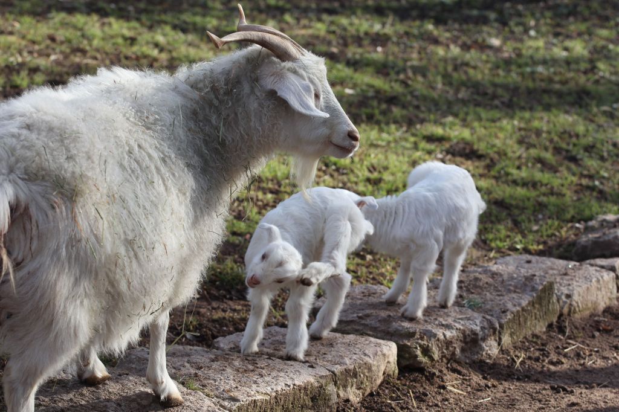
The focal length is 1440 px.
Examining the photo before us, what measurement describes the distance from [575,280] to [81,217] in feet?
24.3

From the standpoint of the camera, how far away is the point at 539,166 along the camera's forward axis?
18219mm

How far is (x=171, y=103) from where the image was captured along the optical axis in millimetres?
7195

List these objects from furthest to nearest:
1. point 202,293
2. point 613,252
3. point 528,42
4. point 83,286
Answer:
1. point 528,42
2. point 613,252
3. point 202,293
4. point 83,286

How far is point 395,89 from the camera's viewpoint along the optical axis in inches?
826

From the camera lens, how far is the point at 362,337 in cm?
975

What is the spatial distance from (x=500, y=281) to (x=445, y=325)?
6.43ft

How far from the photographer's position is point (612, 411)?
8961mm

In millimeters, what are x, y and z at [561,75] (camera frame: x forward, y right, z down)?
(24031, 4224, -2190)

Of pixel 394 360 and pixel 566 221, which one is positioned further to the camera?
pixel 566 221

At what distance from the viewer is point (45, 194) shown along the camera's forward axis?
19.2 ft

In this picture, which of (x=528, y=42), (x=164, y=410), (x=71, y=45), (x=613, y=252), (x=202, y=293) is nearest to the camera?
(x=164, y=410)

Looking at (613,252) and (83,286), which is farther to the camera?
(613,252)

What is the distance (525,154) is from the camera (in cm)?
1862

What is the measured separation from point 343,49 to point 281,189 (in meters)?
9.17

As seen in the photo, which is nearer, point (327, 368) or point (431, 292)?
point (327, 368)

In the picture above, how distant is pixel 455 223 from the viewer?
10367 millimetres

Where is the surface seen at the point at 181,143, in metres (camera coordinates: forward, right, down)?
(7.04, -0.63, -0.31)

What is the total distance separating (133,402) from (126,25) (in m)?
14.9

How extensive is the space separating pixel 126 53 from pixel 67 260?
1416 centimetres

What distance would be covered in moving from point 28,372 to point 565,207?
11190 mm

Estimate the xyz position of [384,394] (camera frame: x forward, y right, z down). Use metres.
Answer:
(9.29, 0.48, 1.22)

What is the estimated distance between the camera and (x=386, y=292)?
37.8ft
